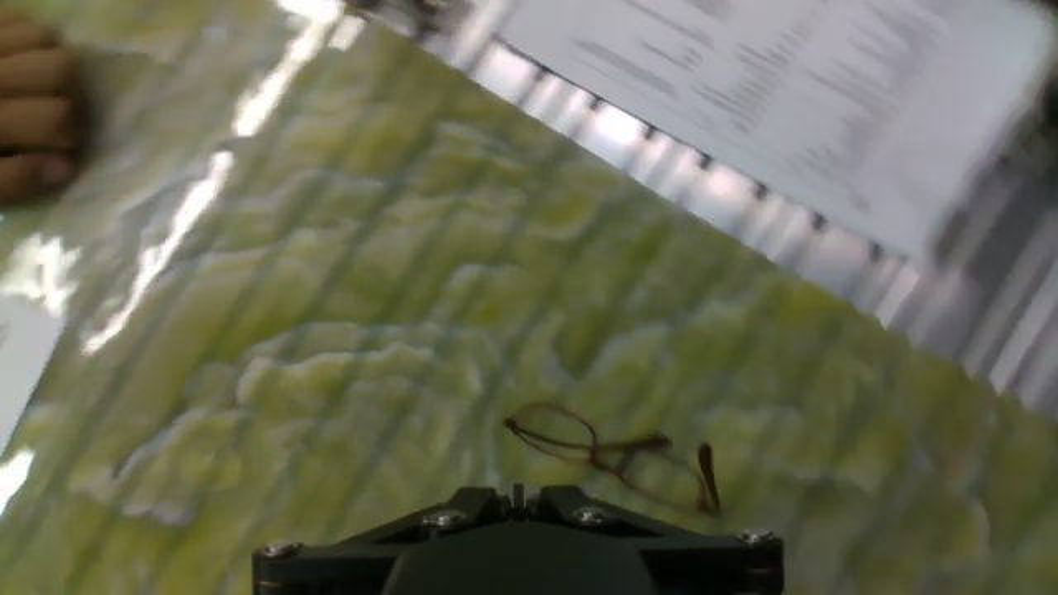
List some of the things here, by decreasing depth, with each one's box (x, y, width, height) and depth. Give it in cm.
1. white printed paper: [501, 0, 552, 256]; 46.5 cm
2. white printed paper: [0, 294, 64, 159]; 46.0 cm
3. brown eyeglasses: [504, 403, 217, 113]; 45.2 cm

